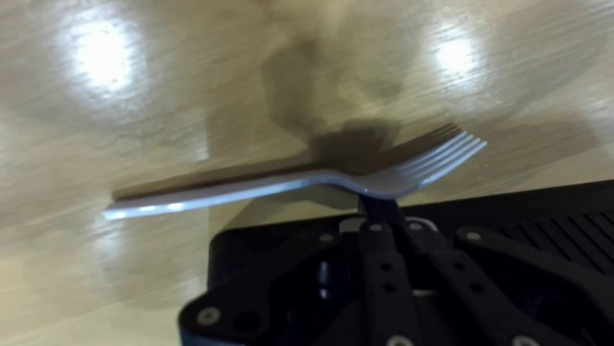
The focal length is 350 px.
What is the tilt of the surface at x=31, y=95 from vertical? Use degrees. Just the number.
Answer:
90
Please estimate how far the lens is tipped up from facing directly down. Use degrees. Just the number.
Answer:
43
